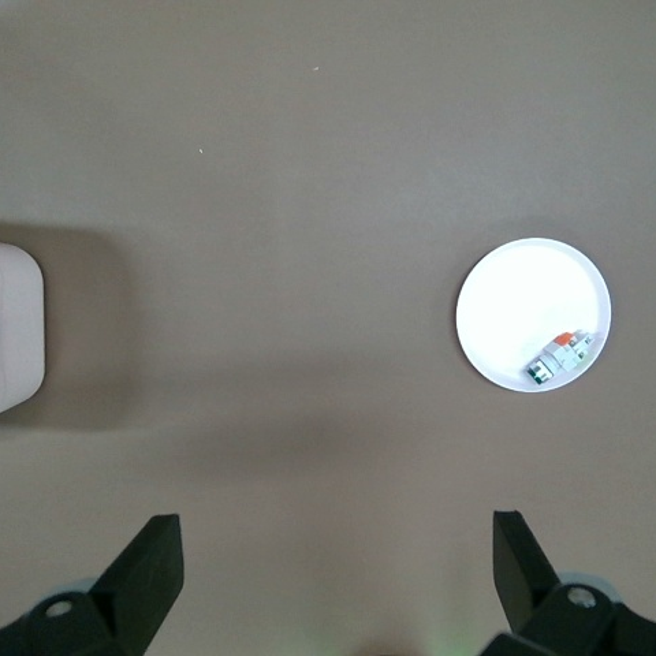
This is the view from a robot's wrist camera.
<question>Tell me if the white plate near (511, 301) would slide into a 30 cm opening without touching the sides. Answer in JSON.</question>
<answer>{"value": true}</answer>
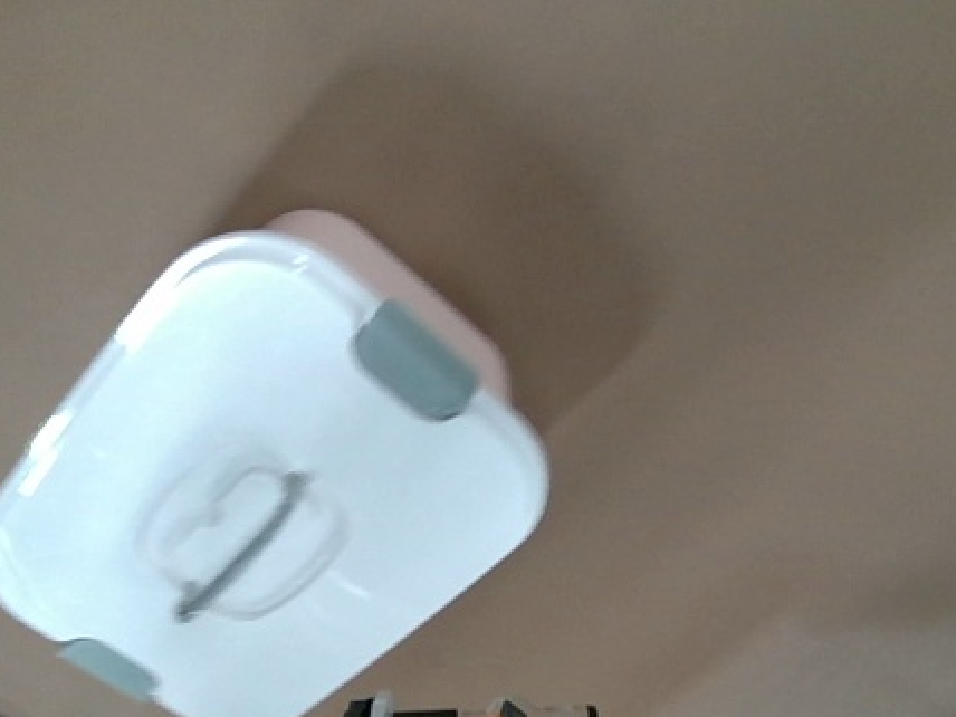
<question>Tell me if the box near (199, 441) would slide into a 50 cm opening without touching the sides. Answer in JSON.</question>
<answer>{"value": true}</answer>
